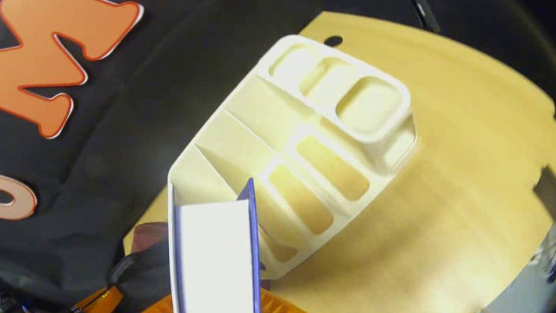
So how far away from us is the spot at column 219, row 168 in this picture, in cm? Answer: 43.7 centimetres.
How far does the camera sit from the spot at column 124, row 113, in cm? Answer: 48.6 centimetres.
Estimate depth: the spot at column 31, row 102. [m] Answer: 0.309 metres.
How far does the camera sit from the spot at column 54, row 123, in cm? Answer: 37.3 centimetres.
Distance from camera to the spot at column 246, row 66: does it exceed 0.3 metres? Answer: Yes.
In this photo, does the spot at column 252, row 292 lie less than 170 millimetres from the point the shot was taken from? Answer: Yes.
